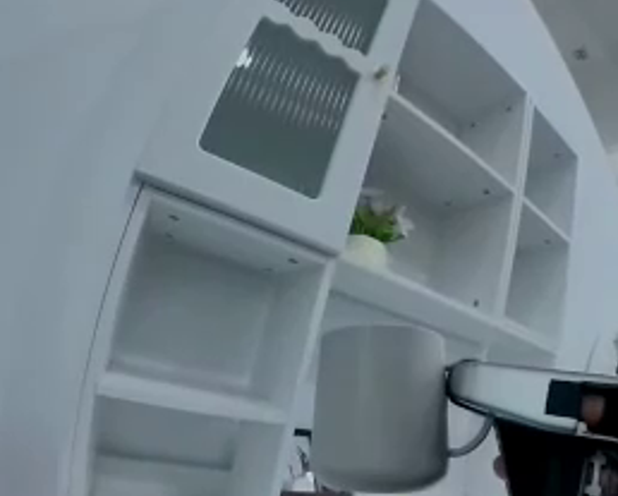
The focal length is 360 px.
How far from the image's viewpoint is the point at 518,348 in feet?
2.776

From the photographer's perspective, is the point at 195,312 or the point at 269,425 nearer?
the point at 269,425

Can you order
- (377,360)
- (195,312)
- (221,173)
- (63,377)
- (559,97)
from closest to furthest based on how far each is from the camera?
1. (377,360)
2. (63,377)
3. (221,173)
4. (195,312)
5. (559,97)

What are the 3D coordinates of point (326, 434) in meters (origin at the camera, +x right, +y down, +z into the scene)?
(0.008, 0.112, 0.198)

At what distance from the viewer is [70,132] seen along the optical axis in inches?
21.57

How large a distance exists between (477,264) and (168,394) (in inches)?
26.97

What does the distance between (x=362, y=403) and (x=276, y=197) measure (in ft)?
1.188

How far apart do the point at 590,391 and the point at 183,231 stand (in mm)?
561

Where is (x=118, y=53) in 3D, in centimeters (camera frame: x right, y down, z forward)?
(-34.7, -35.6, 62.1)

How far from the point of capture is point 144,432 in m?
0.600

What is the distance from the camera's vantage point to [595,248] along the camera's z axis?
1378mm

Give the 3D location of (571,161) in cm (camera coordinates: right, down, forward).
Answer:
(78.9, -30.3, 94.7)

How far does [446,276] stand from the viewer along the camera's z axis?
2.794ft

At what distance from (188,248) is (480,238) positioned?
639mm

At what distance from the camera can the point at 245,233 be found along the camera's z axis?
0.504 m

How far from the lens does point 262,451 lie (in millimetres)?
521

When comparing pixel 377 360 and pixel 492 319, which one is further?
pixel 492 319

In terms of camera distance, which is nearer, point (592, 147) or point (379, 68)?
point (379, 68)

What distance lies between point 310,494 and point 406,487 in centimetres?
49.8

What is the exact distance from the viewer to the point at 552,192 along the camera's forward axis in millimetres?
961

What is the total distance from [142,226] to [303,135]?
0.841ft

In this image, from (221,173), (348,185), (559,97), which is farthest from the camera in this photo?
(559,97)

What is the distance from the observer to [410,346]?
198mm
